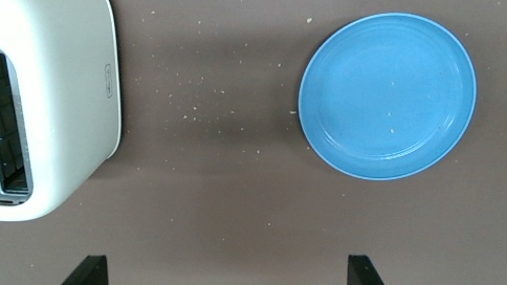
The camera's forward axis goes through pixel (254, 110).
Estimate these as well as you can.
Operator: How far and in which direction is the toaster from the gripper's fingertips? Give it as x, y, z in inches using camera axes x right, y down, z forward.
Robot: (-6.6, -4.9, 5.9)
